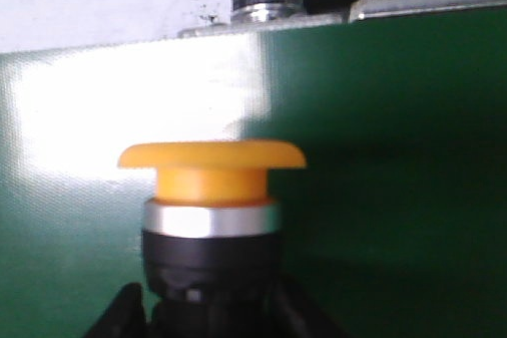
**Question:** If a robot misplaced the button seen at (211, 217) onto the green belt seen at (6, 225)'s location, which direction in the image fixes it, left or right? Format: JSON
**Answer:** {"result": "right"}

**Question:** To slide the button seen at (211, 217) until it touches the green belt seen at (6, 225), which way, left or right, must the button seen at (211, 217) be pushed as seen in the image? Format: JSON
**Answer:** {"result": "left"}

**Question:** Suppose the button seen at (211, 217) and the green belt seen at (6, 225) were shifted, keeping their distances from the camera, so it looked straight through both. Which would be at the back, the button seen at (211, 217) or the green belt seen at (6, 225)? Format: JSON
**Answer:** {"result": "the green belt"}

